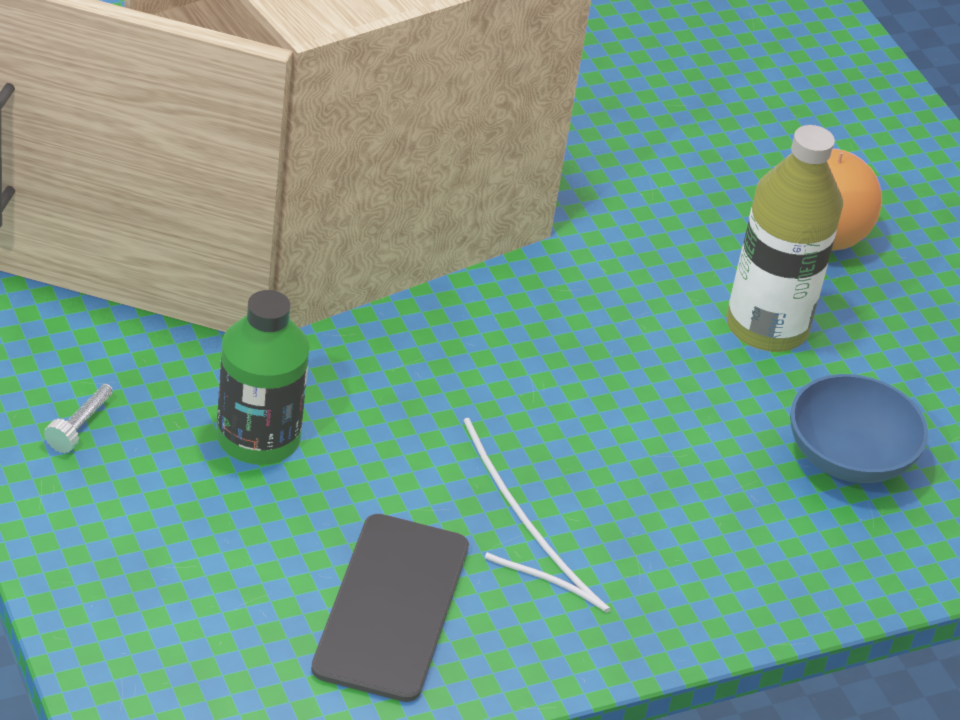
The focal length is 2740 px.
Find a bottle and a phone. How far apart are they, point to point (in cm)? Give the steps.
Bottle: at (787, 246), depth ~ 207.1 cm
Phone: at (390, 608), depth ~ 189.6 cm
Difference across the image ~ 39.1 cm
Depth difference = 207.1 - 189.6 = 17.5 cm
Straight-line distance = sqrt(difference across the image**2 + depth difference**2) = sqrt(39.1**2 + 17.5**2) = 42.8 cm
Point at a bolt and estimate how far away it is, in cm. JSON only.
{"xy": [66, 430], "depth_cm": 196.5}
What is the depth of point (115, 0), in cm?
238.0
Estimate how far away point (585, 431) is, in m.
2.056
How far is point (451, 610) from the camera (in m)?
1.912
